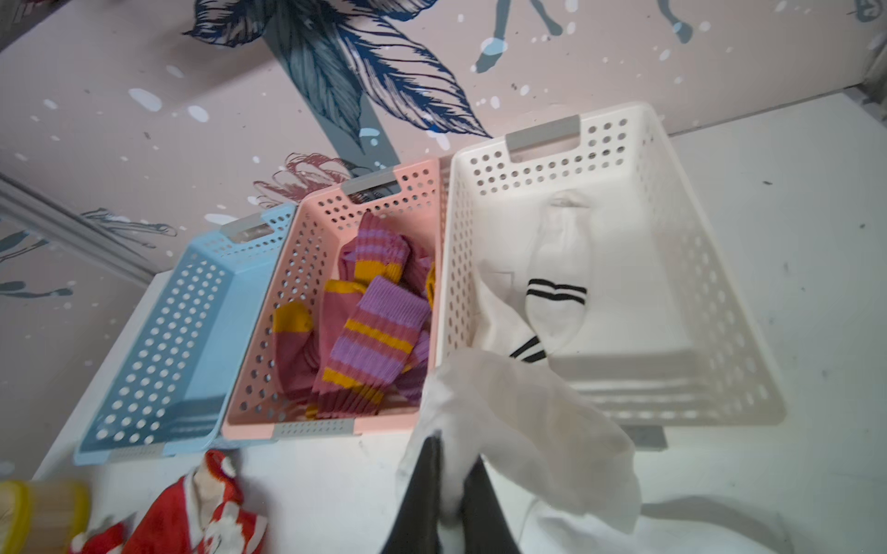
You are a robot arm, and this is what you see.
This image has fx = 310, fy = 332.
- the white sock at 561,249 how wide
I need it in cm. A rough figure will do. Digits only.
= 6
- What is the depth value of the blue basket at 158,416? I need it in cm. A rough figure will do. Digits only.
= 40
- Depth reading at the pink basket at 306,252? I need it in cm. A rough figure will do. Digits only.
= 43
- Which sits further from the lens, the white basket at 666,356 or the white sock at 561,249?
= white sock
